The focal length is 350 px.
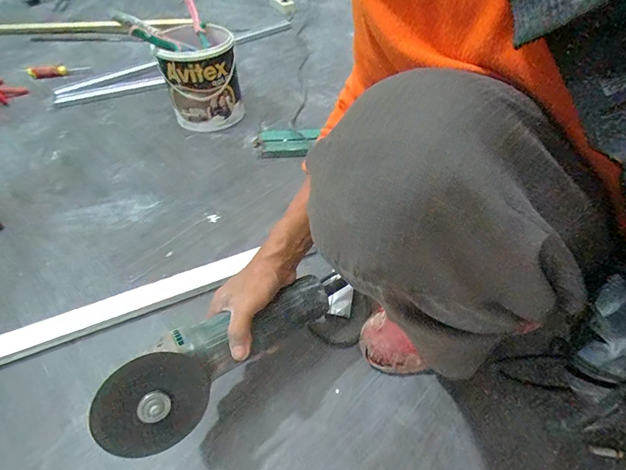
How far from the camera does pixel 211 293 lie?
0.564m

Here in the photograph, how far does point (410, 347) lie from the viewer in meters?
0.470

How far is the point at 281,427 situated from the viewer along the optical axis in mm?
443

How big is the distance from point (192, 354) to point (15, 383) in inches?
12.71

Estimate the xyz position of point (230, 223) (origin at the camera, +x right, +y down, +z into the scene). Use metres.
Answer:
(-0.160, -0.023, 0.681)

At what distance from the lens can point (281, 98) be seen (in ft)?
3.275

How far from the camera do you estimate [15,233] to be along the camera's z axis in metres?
0.671

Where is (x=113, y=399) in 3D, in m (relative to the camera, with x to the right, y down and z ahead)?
(-0.182, 0.150, 0.321)

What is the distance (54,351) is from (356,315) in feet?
1.458

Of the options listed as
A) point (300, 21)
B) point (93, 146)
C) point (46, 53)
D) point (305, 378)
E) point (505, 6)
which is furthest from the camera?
point (46, 53)

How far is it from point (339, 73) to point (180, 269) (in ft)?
2.700

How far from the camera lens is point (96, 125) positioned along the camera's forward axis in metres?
0.917

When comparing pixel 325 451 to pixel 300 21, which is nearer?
pixel 325 451

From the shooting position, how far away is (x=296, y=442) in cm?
43.2

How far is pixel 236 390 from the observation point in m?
0.471

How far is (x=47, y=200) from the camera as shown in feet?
2.409

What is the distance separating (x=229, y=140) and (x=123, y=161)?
25.1 cm

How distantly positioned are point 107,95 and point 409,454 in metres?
1.150

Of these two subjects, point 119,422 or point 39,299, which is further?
point 39,299

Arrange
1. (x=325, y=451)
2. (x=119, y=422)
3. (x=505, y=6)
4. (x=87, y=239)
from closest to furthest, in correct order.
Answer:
(x=505, y=6) < (x=119, y=422) < (x=325, y=451) < (x=87, y=239)

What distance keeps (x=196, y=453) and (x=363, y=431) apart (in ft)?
0.678

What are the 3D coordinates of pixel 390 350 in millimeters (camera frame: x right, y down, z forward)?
(105, 155, 473)

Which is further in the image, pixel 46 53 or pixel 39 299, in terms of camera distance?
pixel 46 53
